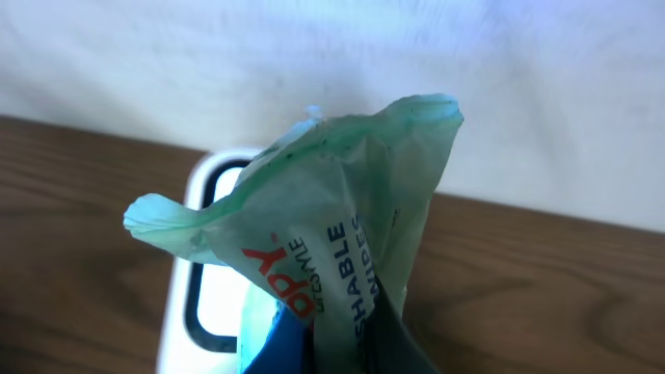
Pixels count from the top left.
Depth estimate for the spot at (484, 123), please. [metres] around 0.212 metres
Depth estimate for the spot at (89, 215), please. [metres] around 0.228 metres
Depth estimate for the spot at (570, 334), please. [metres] around 0.240 metres
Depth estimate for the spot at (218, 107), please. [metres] around 0.223 metres
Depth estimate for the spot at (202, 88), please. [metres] around 0.211 metres
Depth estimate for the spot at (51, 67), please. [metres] around 0.208 metres
